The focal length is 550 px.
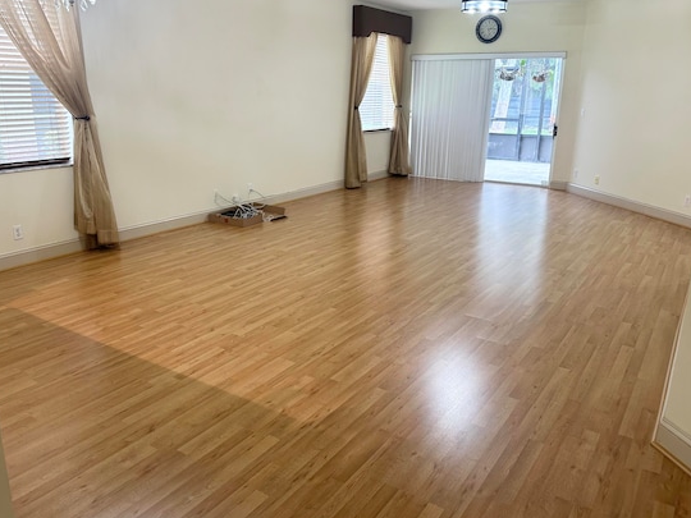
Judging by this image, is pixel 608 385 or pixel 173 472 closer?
pixel 173 472

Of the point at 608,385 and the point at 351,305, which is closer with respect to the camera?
the point at 608,385

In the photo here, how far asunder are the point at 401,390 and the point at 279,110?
16.7 ft

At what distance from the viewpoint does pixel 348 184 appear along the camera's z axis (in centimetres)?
858

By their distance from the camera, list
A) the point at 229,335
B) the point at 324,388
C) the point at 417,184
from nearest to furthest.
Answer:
the point at 324,388 → the point at 229,335 → the point at 417,184

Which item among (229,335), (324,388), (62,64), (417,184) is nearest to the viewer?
(324,388)

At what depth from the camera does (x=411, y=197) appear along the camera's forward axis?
7975mm

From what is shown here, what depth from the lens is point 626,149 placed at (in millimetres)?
7229

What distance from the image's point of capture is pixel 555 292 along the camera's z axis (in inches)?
171

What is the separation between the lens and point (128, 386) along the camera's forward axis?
2.84m

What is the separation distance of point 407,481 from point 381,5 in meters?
7.98

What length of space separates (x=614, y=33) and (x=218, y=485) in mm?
7613

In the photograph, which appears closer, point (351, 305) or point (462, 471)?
point (462, 471)

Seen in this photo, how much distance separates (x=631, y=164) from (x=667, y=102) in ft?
2.90

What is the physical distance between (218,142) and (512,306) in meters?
3.84

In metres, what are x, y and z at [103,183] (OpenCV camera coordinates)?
(-2.18, -0.68, 4.93)

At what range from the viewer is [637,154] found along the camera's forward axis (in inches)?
278

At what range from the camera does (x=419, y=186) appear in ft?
29.4

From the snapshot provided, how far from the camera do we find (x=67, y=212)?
4.91 meters

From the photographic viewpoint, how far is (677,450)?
2.39 metres

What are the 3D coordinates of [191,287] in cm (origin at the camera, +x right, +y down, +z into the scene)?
(-120, 22, 428)

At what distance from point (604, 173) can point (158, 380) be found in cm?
684

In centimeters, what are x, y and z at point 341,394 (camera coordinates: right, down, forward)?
(-2, 69, 283)
